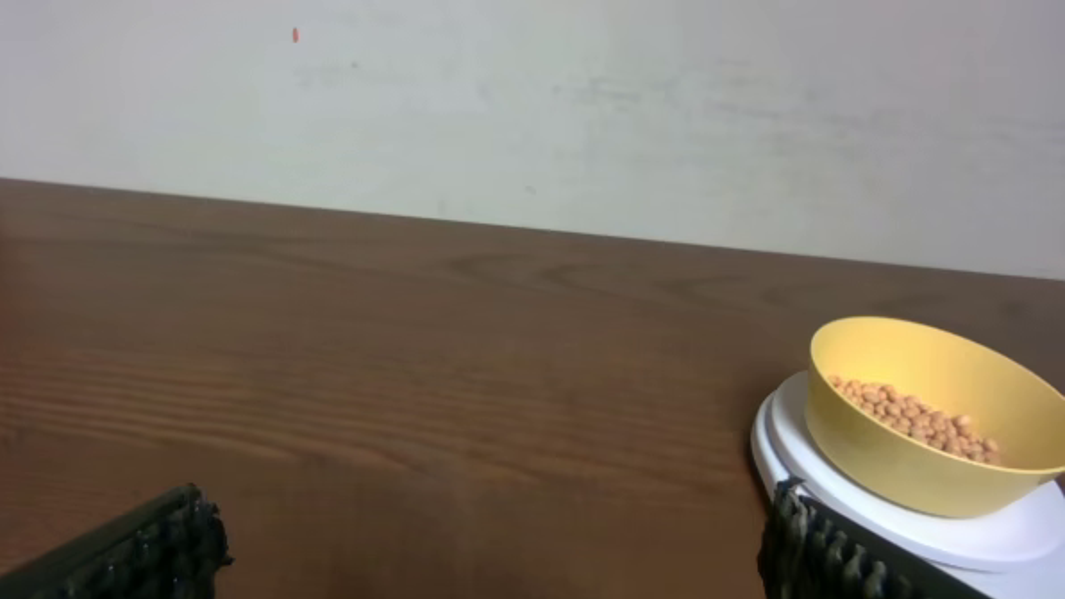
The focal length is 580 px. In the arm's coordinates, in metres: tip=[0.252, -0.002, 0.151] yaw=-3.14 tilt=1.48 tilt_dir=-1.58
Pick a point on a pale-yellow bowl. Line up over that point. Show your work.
Pale-yellow bowl: pixel (940, 367)
Where the gripper would land: below the picture
Gap right in the picture ≈ 0.259 m
Gap up in the picture ≈ 0.203 m
Picture right, in the arm's axes = (cos(yaw), sin(yaw)) = (cos(-3.14), sin(-3.14)) = (-1.000, -0.002)
Picture up, in the arm's axes = (-sin(yaw), cos(yaw)) = (0.002, -1.000)
Move = gap right × picture right + gap up × picture up = 0.259 × (-1.000, -0.002) + 0.203 × (0.002, -1.000) = (-0.259, -0.204) m
Target = tip + move = (0.252, -0.002) + (-0.259, -0.204) = (-0.007, -0.206) m
Distance to move = √((-0.259)² + (-0.204)²) = 0.330 m
Lined up already (within 0.02 m)? 0.330 ≥ 0.02, so no
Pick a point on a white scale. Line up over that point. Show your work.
White scale: pixel (999, 551)
Where the gripper would land: below the picture
Gap right in the picture ≈ 0.241 m
Gap up in the picture ≈ 0.107 m
Picture right, in the arm's axes = (cos(yaw), sin(yaw)) = (cos(-3.14), sin(-3.14)) = (-1.000, -0.002)
Picture up, in the arm's axes = (-sin(yaw), cos(yaw)) = (0.002, -1.000)
Move = gap right × picture right + gap up × picture up = 0.241 × (-1.000, -0.002) + 0.107 × (0.002, -1.000) = (-0.241, -0.107) m
Target = tip + move = (0.252, -0.002) + (-0.241, -0.107) = (0.011, -0.109) m
Distance to move = √((-0.241)² + (-0.107)²) = 0.264 m
Lined up already (within 0.02 m)? 0.264 ≥ 0.02, so no
